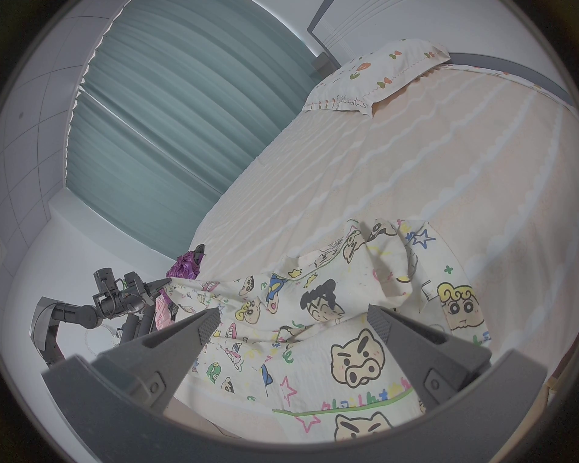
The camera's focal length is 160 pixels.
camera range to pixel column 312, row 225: 27 centimetres
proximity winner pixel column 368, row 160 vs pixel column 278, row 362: pixel column 278, row 362
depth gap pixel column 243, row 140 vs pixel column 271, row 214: 94 centimetres
